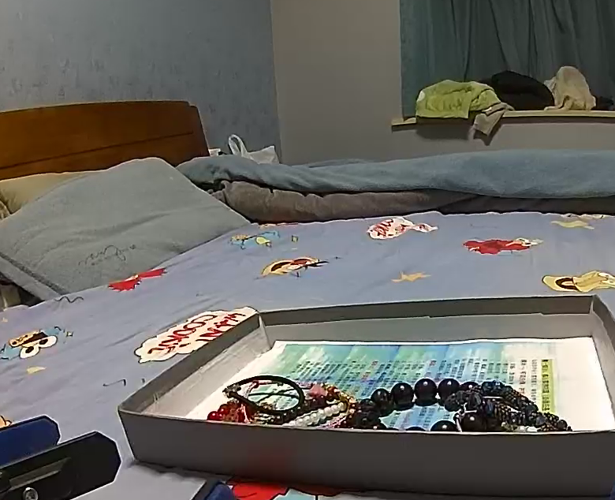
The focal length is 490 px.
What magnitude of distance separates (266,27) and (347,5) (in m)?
0.466

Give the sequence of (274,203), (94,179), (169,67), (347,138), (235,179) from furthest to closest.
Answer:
(347,138)
(169,67)
(235,179)
(274,203)
(94,179)

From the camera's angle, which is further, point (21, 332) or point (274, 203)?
point (274, 203)

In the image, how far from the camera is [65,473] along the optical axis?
5.30 inches

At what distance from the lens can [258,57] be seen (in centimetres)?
252.1

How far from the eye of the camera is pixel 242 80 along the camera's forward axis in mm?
2403

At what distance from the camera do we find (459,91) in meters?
2.228

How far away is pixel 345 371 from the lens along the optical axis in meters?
0.354

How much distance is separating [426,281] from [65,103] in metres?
1.491

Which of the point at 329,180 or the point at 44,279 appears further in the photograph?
the point at 329,180

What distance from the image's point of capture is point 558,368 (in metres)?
0.283

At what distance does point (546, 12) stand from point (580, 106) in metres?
0.822

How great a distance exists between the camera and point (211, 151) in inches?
85.50

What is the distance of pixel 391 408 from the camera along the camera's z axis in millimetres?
277

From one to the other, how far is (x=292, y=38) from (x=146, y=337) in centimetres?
241.6

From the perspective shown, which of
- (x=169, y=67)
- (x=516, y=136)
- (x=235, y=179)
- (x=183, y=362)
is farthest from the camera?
(x=516, y=136)

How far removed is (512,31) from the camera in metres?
2.539

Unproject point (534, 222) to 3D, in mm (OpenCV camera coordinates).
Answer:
(456, -69, 917)

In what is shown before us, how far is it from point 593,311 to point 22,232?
3.541 ft

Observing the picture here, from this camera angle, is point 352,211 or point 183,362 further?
point 352,211

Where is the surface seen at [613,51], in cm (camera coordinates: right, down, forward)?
(167.0, -128.2, 228.1)

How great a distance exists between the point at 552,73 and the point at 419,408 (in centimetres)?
278.6

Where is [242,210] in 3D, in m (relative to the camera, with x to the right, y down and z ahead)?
(-0.197, -0.121, 1.457)
